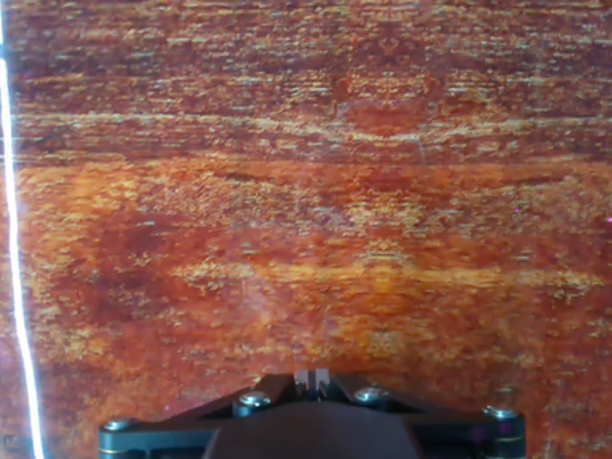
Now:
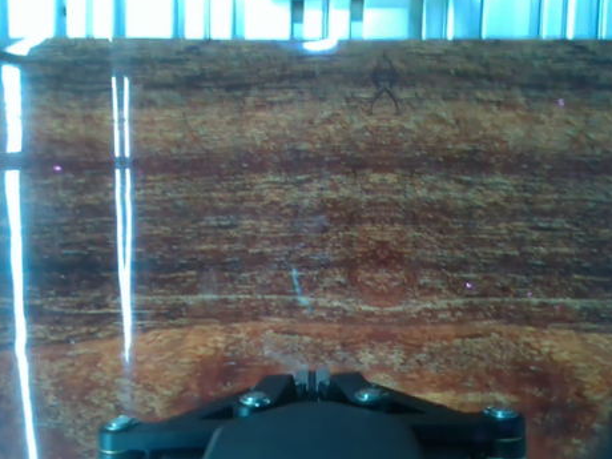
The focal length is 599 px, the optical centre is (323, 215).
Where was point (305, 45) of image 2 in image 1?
out of view
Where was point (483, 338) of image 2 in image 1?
[551, 185]
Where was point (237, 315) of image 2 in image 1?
[154, 148]
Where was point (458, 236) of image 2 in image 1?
[517, 11]
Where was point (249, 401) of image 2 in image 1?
on the gripper
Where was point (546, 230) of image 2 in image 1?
out of view
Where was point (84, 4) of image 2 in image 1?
out of view
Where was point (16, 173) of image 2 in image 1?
out of view
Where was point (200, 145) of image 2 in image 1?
out of view
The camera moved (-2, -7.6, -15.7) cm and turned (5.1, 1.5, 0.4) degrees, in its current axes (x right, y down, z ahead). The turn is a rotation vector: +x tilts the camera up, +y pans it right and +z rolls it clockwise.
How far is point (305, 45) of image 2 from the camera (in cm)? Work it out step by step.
Same point in image 1: out of view, so can't triangulate
Depth by eye ~ 40.5 cm
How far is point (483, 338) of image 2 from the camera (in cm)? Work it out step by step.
Same point in image 1: (551, 185)
Lens distortion: small
With the camera's turn undone = (551, 185) rotated by (-5.1, -1.5, -0.4) degrees = (533, 237)
Shift in y = 237 - 338 = -101 px
Pixels from centre = 237 - 215 = 22 px
Depth = (focal length * move down - pixels from centre * move ahead) / shift = (599 * (-7.6) - 22 * (-15.7)) / (-101) = (-4552.4 - (-345.4)) / (-101) = -4207 / (-101) = 41.7 cm
